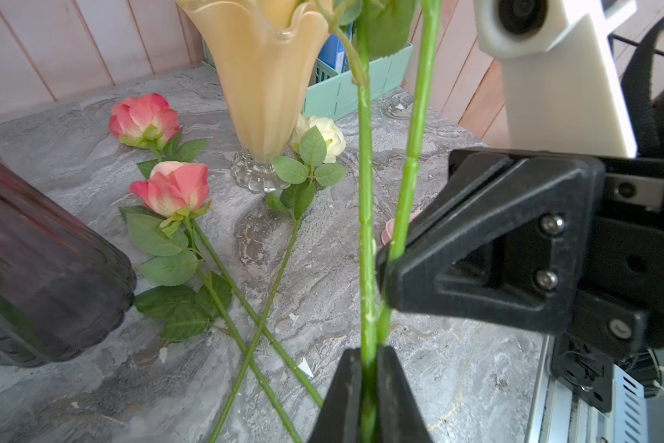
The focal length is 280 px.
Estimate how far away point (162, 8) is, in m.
0.47
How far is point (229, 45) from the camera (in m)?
0.24
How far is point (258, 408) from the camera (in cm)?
25.5
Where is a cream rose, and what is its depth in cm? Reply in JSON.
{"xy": [329, 129], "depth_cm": 43.3}
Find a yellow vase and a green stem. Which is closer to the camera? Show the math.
Yellow vase: pixel (270, 80), depth ≈ 26.3 cm
Green stem: pixel (205, 280), depth ≈ 29.7 cm
Comparison: 26.3 < 29.7
Closer to the camera: yellow vase
